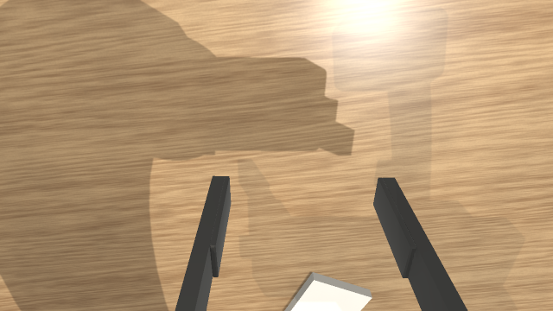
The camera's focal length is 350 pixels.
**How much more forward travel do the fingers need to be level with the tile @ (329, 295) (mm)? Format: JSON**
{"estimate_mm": 34}

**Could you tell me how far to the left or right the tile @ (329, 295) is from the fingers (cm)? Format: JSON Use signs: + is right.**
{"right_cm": 2.5}

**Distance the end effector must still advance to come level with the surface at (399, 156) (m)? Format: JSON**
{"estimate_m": 0.038}

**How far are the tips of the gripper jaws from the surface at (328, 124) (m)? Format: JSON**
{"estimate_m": 0.043}

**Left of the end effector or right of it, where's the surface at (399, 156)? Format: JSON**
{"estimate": "right"}

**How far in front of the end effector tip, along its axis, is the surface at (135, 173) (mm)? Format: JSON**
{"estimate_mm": 37}

